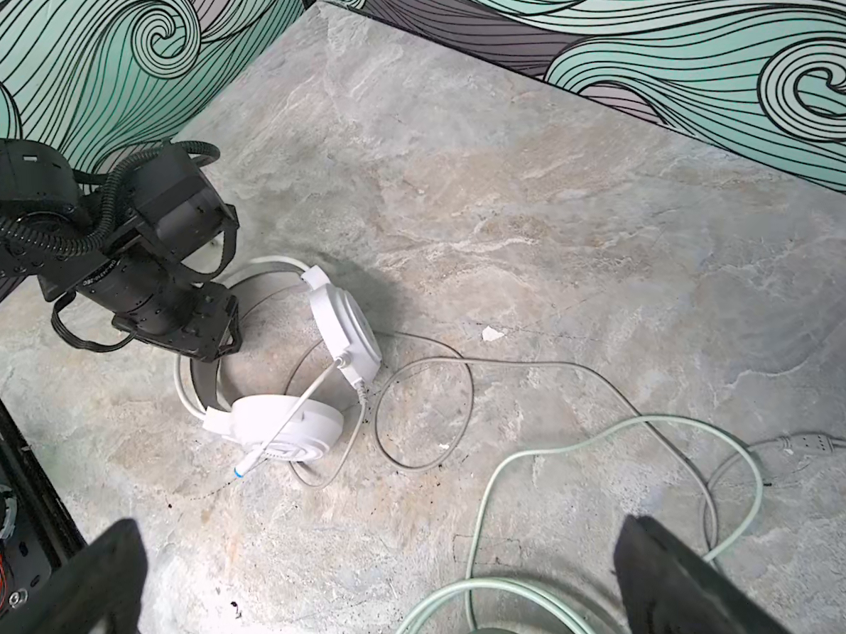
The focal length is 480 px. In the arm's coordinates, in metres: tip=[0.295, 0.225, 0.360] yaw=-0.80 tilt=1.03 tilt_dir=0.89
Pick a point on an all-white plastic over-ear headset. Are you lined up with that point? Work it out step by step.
All-white plastic over-ear headset: at (282, 426)
Where the gripper would land if it went straight down: (460, 571)
Offset right in the image ≈ -0.131 m
Offset up in the image ≈ 0.096 m
Image right, in the arm's axes = (cos(yaw), sin(yaw)) = (cos(-0.80), sin(-0.80)) = (0.697, -0.717)
Image up, in the arm's axes = (-sin(yaw), cos(yaw)) = (0.717, 0.697)
Move = offset right × image right + offset up × image up = -0.131 × (0.697, -0.717) + 0.096 × (0.717, 0.697) = (-0.022, 0.161) m
New position = tip + move = (0.295, 0.225) + (-0.022, 0.161) = (0.273, 0.386) m
Length of the move = √((-0.022)² + 0.161²) = 0.162 m
Lined up (within 0.02 m)? 0.162 ≥ 0.02, so no
